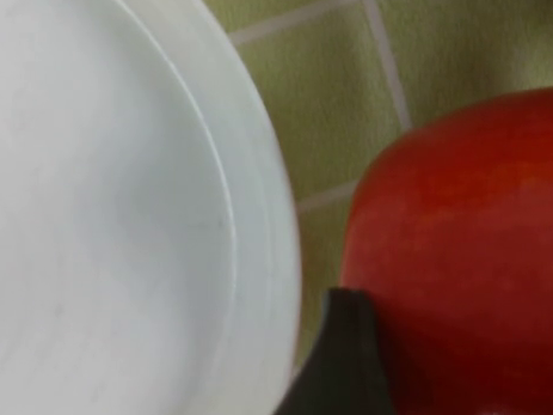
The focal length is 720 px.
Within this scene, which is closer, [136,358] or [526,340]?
[526,340]

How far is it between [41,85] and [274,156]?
0.157 feet

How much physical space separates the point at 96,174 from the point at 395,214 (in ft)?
0.235

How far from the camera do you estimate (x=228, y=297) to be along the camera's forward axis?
16.1 centimetres

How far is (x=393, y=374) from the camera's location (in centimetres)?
8.3

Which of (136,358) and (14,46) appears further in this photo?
(136,358)

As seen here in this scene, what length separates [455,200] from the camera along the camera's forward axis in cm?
10.0

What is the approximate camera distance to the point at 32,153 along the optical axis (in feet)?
0.486

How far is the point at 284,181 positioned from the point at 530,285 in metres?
0.067

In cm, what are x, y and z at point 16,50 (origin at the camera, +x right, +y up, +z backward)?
(-5.0, 3.0, -14.2)

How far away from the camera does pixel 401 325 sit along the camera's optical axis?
98 millimetres

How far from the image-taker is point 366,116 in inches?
6.14

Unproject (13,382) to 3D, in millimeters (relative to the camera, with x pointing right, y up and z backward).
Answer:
(-58, -38, -163)

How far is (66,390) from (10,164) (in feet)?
0.174

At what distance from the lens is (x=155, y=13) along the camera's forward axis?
13.6cm

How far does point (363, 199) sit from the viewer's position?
11.7cm

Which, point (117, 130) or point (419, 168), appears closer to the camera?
point (419, 168)

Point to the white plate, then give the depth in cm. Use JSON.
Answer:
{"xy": [63, 197], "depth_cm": 15.2}
